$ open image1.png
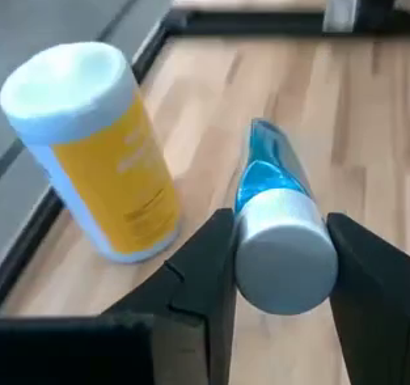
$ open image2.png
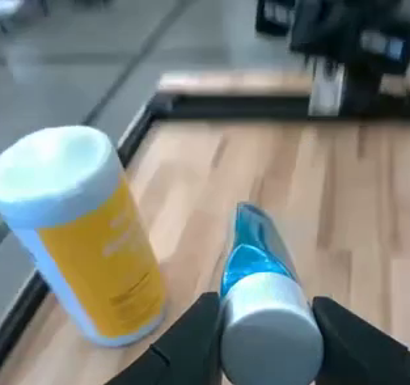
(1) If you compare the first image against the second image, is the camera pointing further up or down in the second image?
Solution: up
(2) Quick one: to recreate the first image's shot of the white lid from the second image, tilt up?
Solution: no
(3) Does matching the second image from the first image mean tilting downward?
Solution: no
